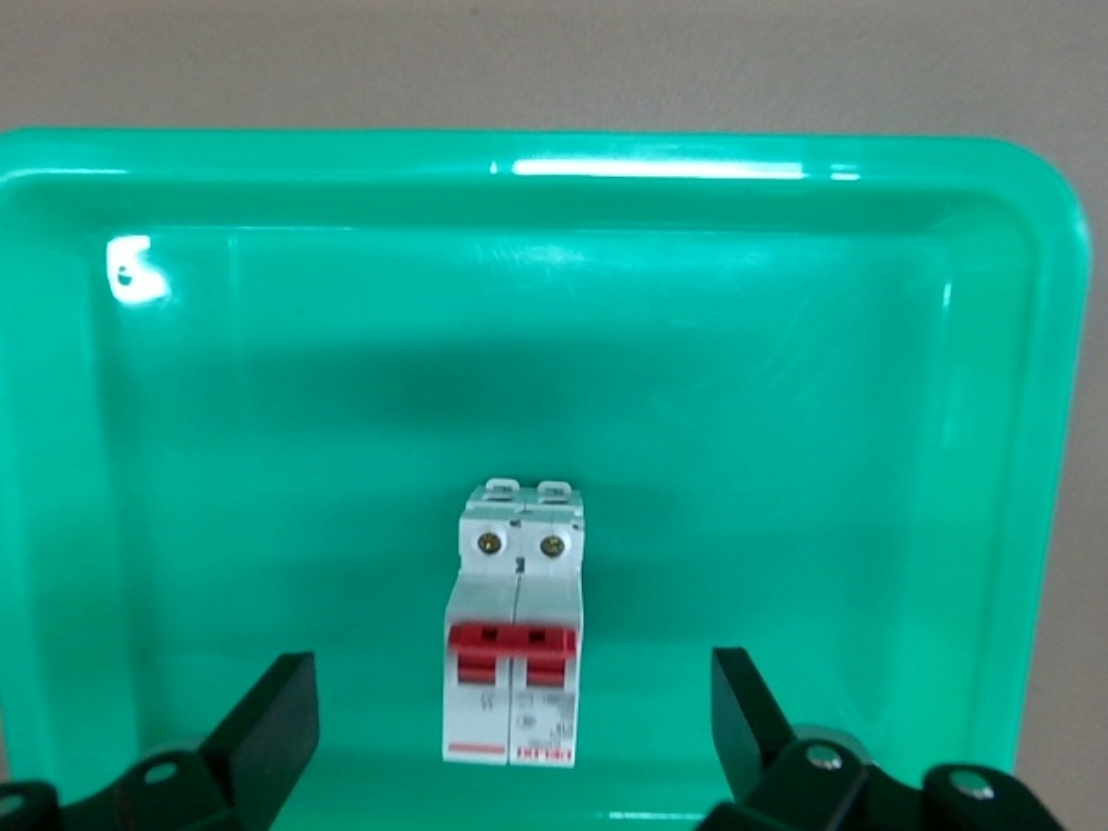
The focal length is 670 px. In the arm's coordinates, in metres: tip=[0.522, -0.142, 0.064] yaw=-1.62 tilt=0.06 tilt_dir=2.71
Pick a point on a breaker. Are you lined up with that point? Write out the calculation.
Breaker: pixel (513, 610)
Where the gripper would land: (515, 652)
Offset right in the image ≈ 0.000 m
Offset up in the image ≈ 0.008 m
Image right, in the arm's axes = (cos(yaw), sin(yaw)) = (cos(-1.62), sin(-1.62)) = (-0.049, -0.999)
Image up, in the arm's axes = (-sin(yaw), cos(yaw)) = (0.999, -0.049)
Move = offset right × image right + offset up × image up = 0.000 × (-0.049, -0.999) + 0.008 × (0.999, -0.049) = (0.008, 0.000) m
New position = tip + move = (0.522, -0.142) + (0.008, 0.000) = (0.530, -0.142) m
Distance to move = √(0.008² + 0.000²) = 0.008 m
Lined up (within 0.02 m)? 0.008 < 0.02, so yes
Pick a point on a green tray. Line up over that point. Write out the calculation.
Green tray: pixel (790, 354)
Where the gripper would land: (515, 652)
Offset right in the image ≈ 0.087 m
Offset up in the image ≈ 0.069 m
Image right, in the arm's axes = (cos(yaw), sin(yaw)) = (cos(-1.62), sin(-1.62)) = (-0.049, -0.999)
Image up, in the arm's axes = (-sin(yaw), cos(yaw)) = (0.999, -0.049)
Move = offset right × image right + offset up × image up = 0.087 × (-0.049, -0.999) + 0.069 × (0.999, -0.049) = (0.065, -0.090) m
New position = tip + move = (0.522, -0.142) + (0.065, -0.090) = (0.587, -0.232) m
Distance to move = √(0.065² + (-0.090)²) = 0.111 m
Lined up before the move (within 0.02 m)? 0.111 ≥ 0.02, so no
